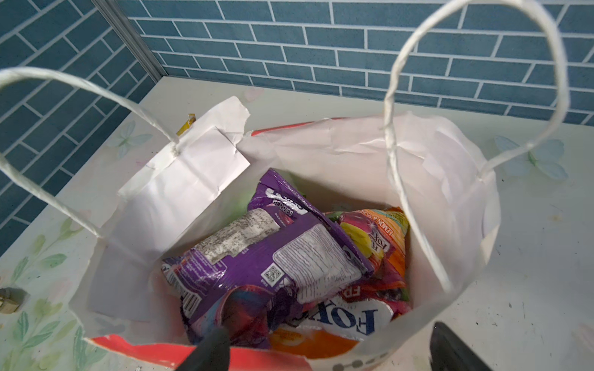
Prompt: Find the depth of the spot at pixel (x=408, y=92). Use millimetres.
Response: 510 millimeters

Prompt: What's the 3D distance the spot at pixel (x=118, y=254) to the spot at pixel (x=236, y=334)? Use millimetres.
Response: 92 millimeters

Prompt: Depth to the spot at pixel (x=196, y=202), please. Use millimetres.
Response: 216 millimeters

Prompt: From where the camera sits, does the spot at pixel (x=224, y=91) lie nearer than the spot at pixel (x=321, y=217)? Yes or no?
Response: no

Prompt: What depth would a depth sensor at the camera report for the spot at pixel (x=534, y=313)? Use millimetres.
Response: 281 millimeters

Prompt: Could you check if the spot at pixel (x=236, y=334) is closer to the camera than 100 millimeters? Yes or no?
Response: no

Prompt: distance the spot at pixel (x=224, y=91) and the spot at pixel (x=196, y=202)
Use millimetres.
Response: 512 millimeters

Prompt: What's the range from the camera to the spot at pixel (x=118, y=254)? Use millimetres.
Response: 181 millimeters

